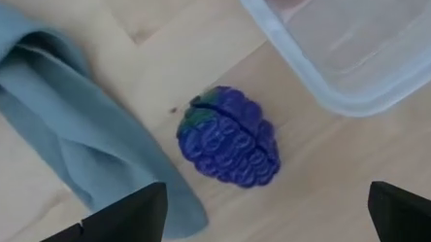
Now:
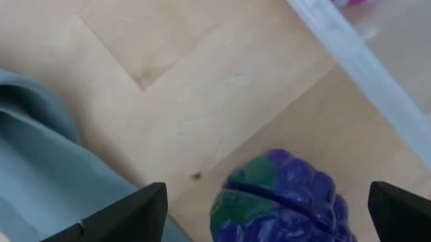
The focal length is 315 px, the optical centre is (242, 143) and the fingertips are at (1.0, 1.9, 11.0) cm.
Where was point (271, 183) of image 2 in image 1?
[215, 101]
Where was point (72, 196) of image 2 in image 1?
[85, 118]
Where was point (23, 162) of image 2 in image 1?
[51, 90]
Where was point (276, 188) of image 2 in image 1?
[217, 104]
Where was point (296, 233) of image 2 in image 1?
[228, 132]
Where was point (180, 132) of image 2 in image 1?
[162, 77]
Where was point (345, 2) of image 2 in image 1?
out of view
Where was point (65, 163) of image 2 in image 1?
[79, 92]
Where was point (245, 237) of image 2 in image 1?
[197, 135]
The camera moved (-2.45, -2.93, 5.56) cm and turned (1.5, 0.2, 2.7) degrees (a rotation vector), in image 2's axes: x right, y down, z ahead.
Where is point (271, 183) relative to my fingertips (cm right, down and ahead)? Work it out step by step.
Match in image 1: (215, 101)
Lens distortion: small
Corrected for the turn = (215, 101) rotated by (-1.5, -0.2, -2.7) degrees = (212, 111)
Parallax in y = 111 - 183 = -72 px
Pixels from centre = 111 - 143 = -32 px
Depth = (focal length * move down - pixels from centre * move ahead) / parallax = (315 * (-2.93) - (-32) * 5.56) / (-72) = (-922.95 - (-177.92)) / (-72) = -745.03 / (-72) = 10.3 cm
Right of the camera = (x - centre x) * depth / focal length = (271 - 242) * 10.3 / 315 = 0.9 cm
Down from the camera = (y - centre y) * depth / focal length = (183 - 143) * 10.3 / 315 = 1.3 cm
From the fingertips = (right, down, depth) - fingertips = (0.9, 1.3, 10.3) - (1.0, 1.9, 11.0) = (-0.1, -0.6, -0.7) cm
If I closed now, would that point be between the fingertips? yes
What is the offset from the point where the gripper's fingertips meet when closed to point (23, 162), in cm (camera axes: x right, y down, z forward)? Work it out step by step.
Match in image 1: (51, 90)
Lens distortion: small
Corrected for the turn = (51, 90) rotated by (-1.5, -0.2, -2.7) degrees = (48, 107)
Parallax in y = 107 - 162 = -55 px
Pixels from centre = 107 - 143 = -36 px
Depth = (focal length * move down - pixels from centre * move ahead) / parallax = (315 * (-2.93) - (-36) * 5.56) / (-55) = (-922.95 - (-200.16)) / (-55) = -722.79 / (-55) = 13.1 cm
Right of the camera = (x - centre x) * depth / focal length = (23 - 242) * 13.1 / 315 = -9.1 cm
Down from the camera = (y - centre y) * depth / focal length = (162 - 143) * 13.1 / 315 = 0.8 cm
From the fingertips = (right, down, depth) - fingertips = (-9.1, 0.8, 13.1) - (1.0, 1.9, 11.0) = (-10.1, -1.1, 2.1) cm
If I closed now, would that point be between the fingertips? no
